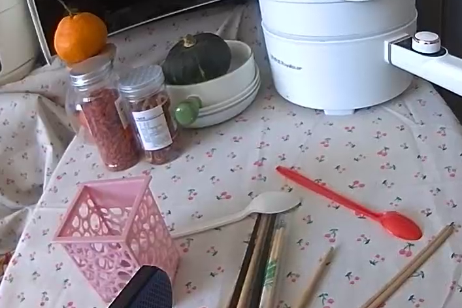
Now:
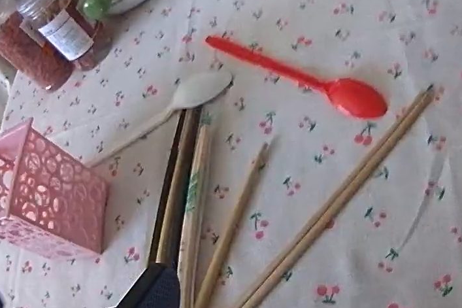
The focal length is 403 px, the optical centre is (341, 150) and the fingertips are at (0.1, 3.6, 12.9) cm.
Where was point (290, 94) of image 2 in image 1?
[349, 218]
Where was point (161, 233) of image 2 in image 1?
[240, 298]
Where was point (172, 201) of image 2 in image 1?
[251, 276]
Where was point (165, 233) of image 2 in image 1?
[243, 298]
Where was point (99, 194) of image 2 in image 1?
[173, 262]
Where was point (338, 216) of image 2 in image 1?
[388, 299]
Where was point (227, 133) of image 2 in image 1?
[298, 238]
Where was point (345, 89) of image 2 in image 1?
[391, 219]
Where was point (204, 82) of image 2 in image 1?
[278, 198]
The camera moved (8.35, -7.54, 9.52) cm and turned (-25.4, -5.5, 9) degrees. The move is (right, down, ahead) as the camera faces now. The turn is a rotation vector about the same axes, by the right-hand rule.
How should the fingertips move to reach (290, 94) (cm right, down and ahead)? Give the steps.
Same point in image 1: (349, 218)
Lens distortion: small
Corrected for the turn = (349, 218) rotated by (25.4, 5.5, -9) degrees = (385, 31)
Shift in x = 385 − 290 = 95 px
Pixels from centre = 385 − 341 = 44 px
Depth = (focal length × move right − pixels from centre × move ahead) ÷ shift = (403 × 8.35 − 44 × 9.52) ÷ 95 = (3365.05 − 418.88) ÷ 95 = 2946.17 ÷ 95 = 31.0 cm
Right of the camera = (x − centre x) × depth ÷ focal length = (290 − 341) × 31.0 ÷ 403 = -3.9 cm
Down from the camera = (y − centre y) × depth ÷ focal length = (94 − 150) × 31.0 ÷ 403 = -4.3 cm
Offset = (right, down, depth) − fingertips = (-3.9, -4.3, 31.0) − (0.1, 3.6, 12.9) = (-4.0, -7.9, 18.1) cm
Between the fingers? no
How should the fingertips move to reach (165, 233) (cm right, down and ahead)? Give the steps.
Same point in image 1: (243, 298)
Lens distortion: too large to triangulate
Depth by eye ≈ 26.5 cm
Right of the camera ≈ -12.6 cm
Down from the camera ≈ 5.9 cm
Offset = (right, down, depth) − fingertips = (-12.6, 5.9, 26.5) − (0.1, 3.6, 12.9) = (-12.7, 2.3, 13.6) cm
Between the fingers? no
